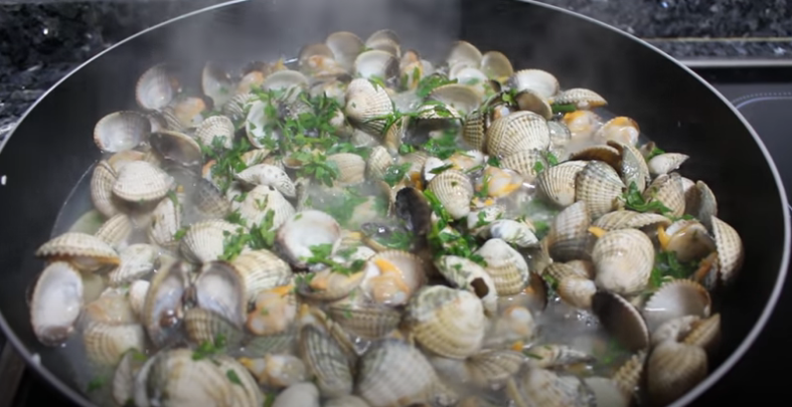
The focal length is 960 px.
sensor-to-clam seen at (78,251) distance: 37.3 cm
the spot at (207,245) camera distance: 38.4 cm
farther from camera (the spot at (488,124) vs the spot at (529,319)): The spot at (488,124)
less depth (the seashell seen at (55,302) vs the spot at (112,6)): The seashell seen at (55,302)
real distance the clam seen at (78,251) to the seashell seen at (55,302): 2.2 cm
